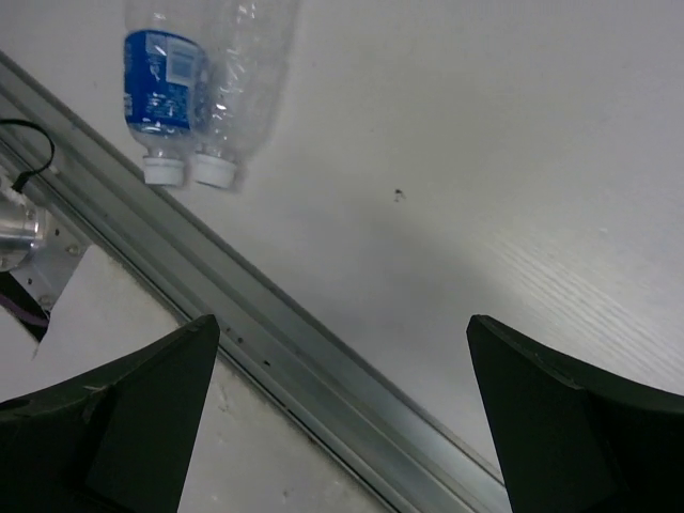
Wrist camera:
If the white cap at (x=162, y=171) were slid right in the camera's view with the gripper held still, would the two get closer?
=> Yes
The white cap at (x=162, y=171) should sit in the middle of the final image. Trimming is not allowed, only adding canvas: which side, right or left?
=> Left
